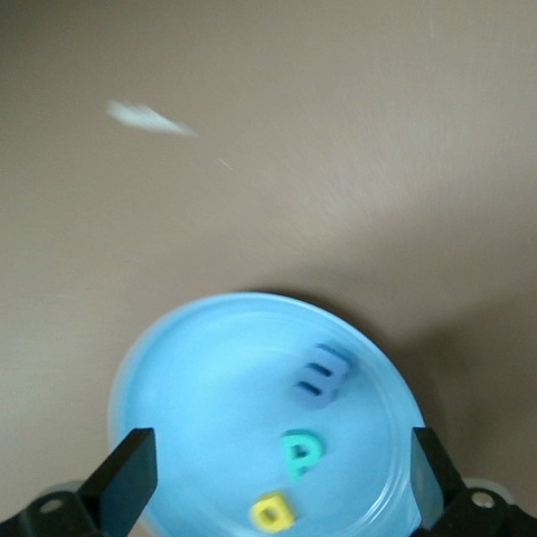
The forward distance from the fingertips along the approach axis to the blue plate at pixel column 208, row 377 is 11.0 centimeters.
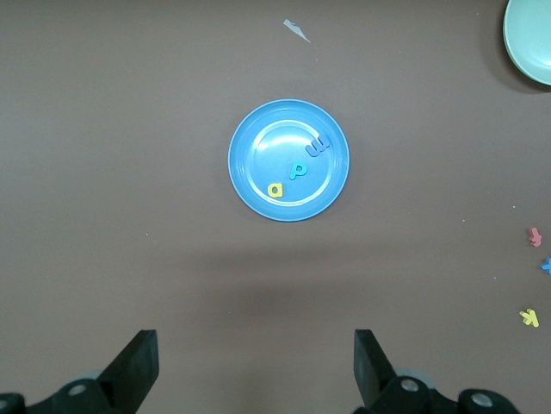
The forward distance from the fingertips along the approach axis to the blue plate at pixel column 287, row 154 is 40.8 centimeters.
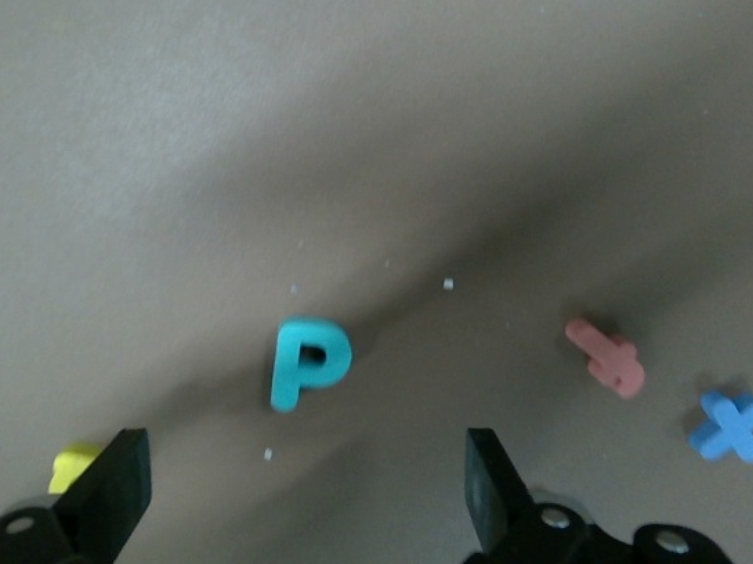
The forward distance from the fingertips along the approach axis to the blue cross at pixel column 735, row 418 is 3.8 centimeters.
